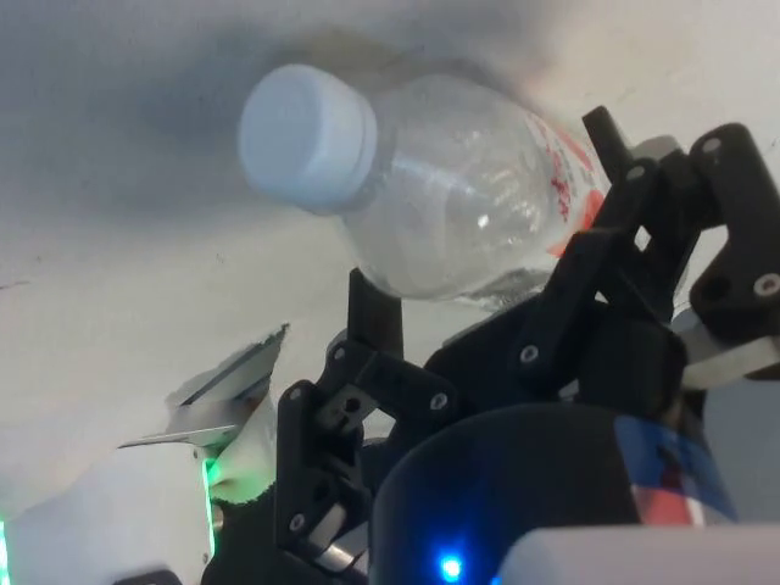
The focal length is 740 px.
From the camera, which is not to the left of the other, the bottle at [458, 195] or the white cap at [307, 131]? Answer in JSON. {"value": "the bottle"}
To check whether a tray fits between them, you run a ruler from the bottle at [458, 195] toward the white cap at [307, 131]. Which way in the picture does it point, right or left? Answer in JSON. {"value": "left"}
